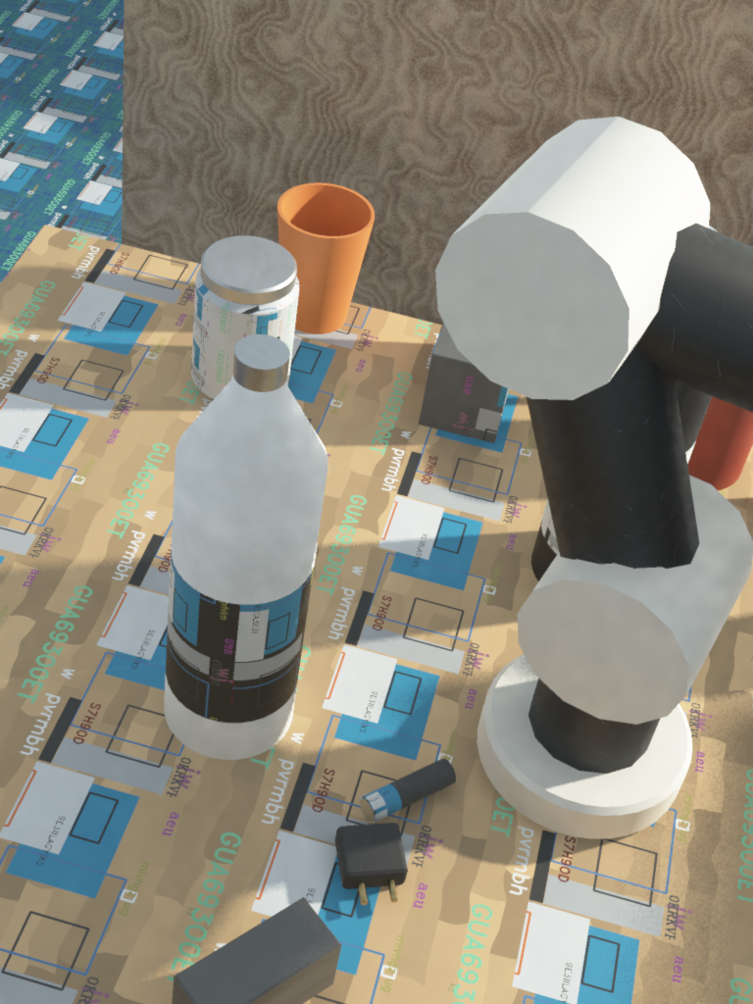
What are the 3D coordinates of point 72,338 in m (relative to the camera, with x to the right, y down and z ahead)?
(-0.260, -0.140, 1.284)

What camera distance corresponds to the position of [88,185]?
2.96 metres

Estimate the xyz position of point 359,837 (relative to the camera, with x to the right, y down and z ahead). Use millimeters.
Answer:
(-11, 211, 943)

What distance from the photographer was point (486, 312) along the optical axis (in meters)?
0.78

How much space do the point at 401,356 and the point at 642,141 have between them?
1.800ft

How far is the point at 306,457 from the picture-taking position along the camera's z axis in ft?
2.77

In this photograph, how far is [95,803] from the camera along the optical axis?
0.96m

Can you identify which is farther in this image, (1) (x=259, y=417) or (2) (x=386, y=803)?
(2) (x=386, y=803)

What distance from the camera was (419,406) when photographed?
4.192ft

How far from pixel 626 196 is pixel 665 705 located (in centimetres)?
30.3

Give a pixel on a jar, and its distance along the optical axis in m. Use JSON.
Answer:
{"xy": [240, 304], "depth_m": 1.174}

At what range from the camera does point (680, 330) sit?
783mm

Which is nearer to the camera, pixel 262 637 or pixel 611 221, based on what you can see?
pixel 611 221

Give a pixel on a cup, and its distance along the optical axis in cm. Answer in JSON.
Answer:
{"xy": [322, 254], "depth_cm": 125.8}

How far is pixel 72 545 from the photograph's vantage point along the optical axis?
1113 millimetres

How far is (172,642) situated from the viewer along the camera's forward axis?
37.37 inches

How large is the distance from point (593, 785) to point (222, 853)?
0.796ft

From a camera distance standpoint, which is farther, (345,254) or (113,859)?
(345,254)

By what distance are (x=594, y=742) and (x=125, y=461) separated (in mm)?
446
